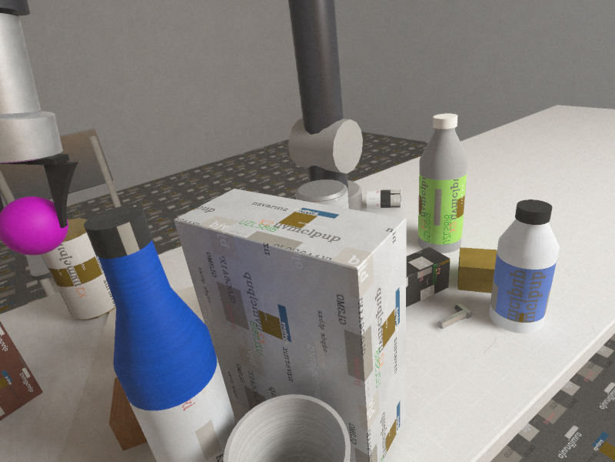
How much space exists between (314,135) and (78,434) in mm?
516

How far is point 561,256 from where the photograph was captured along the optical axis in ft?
1.75

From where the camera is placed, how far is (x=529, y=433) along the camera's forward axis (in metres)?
1.17

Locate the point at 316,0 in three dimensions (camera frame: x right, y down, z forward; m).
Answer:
(0.013, -0.337, 0.573)

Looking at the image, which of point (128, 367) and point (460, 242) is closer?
point (128, 367)

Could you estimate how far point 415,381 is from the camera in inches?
14.84

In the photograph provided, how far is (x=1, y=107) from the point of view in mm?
316

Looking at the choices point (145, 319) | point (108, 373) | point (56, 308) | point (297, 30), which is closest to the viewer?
point (145, 319)

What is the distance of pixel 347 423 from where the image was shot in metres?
0.28

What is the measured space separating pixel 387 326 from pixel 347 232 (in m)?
0.07

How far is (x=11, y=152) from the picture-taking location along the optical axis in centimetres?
32.2

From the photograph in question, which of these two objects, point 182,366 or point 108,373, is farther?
point 108,373

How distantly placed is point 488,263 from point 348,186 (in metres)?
0.33

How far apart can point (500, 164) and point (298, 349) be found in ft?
2.51

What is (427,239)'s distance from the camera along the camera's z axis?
57.1 centimetres

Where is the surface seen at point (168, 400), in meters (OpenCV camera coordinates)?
(-0.083, 0.101, 0.234)

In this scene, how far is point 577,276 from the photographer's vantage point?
489 mm

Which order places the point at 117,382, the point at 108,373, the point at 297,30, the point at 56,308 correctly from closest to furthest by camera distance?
1. the point at 117,382
2. the point at 108,373
3. the point at 56,308
4. the point at 297,30

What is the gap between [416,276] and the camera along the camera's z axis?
0.46m

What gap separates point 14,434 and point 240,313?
276 millimetres

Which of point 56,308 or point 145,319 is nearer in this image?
point 145,319

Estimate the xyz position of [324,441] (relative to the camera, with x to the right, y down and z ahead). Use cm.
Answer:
(1.1, 14.5, 27.0)

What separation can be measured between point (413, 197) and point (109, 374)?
0.58m
